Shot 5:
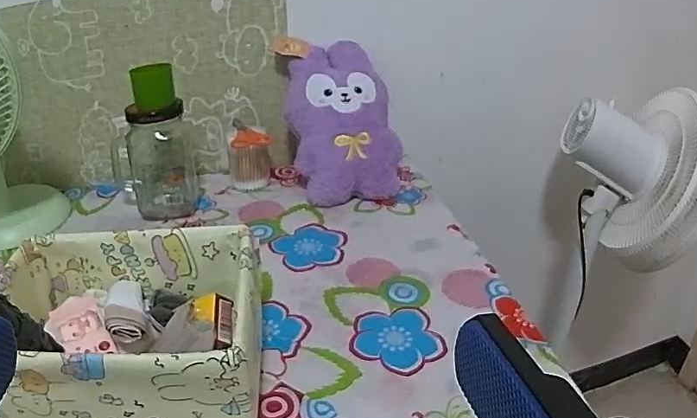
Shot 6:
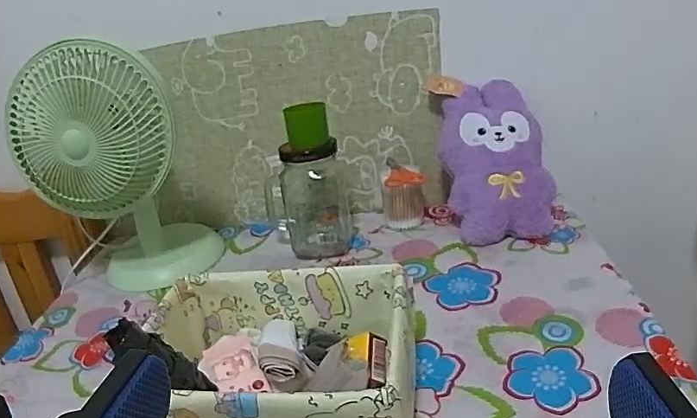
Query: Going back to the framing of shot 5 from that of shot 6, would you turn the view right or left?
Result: Right
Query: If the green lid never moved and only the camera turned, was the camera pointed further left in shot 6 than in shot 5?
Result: Yes
